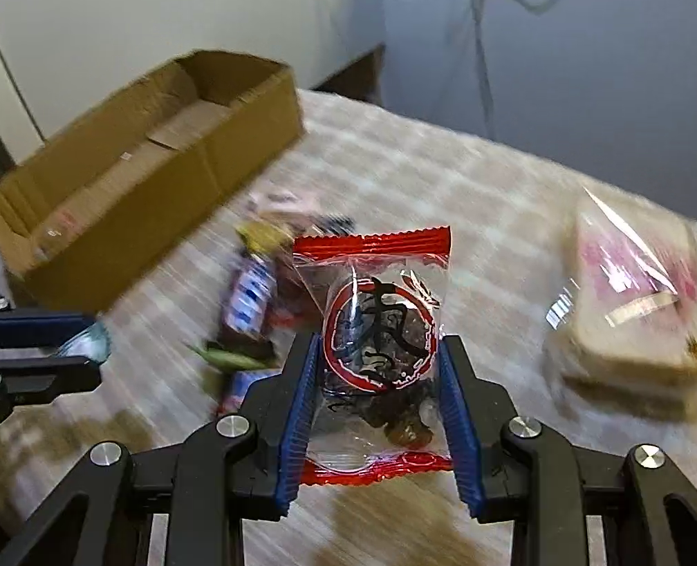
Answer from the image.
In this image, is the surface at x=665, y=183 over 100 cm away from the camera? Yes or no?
no
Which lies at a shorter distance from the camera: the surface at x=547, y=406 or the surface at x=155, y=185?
the surface at x=547, y=406
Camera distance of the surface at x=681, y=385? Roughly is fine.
approximately 16 cm
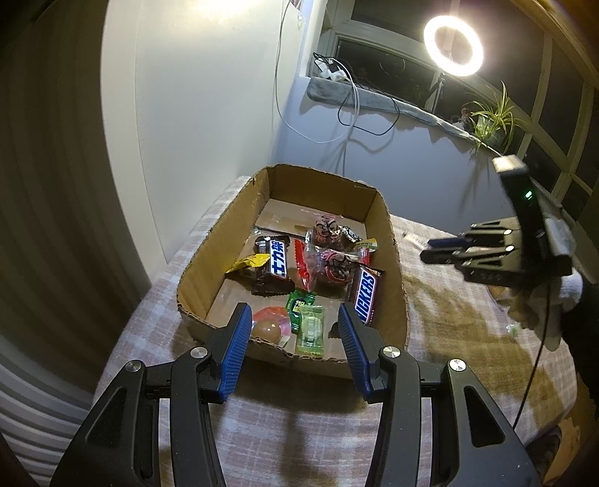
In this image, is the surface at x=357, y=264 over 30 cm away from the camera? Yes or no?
no
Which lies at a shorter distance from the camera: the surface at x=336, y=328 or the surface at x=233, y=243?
the surface at x=336, y=328
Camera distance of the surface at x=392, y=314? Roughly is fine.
approximately 18 cm
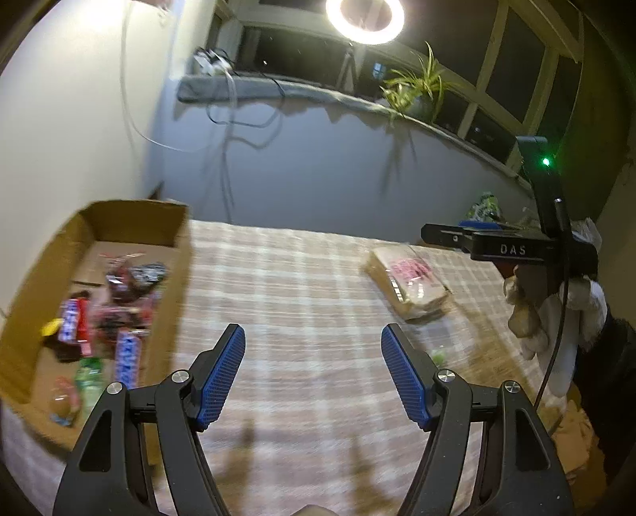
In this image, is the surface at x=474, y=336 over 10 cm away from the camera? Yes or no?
yes
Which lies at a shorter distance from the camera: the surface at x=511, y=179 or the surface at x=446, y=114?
the surface at x=511, y=179
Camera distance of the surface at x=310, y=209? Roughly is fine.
approximately 78 cm
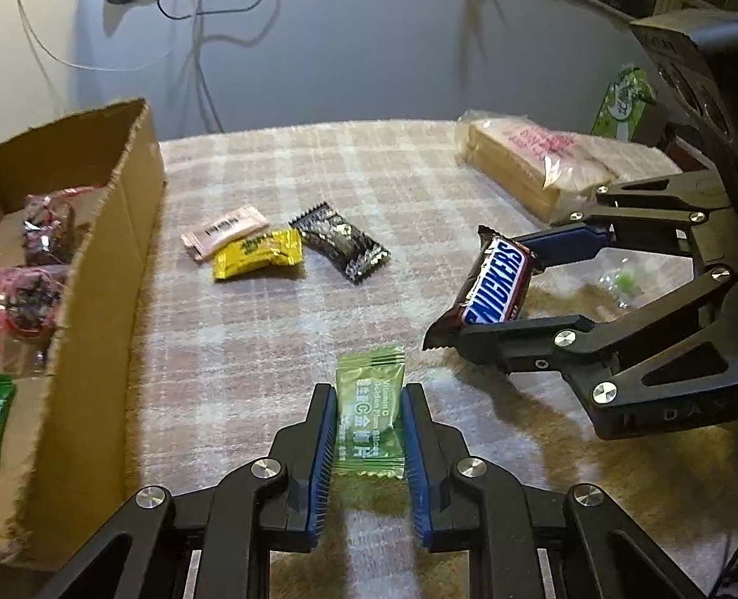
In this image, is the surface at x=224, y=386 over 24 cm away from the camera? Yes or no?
no
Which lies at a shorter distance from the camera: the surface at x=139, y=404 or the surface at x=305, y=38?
the surface at x=139, y=404
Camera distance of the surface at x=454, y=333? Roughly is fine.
approximately 15 cm
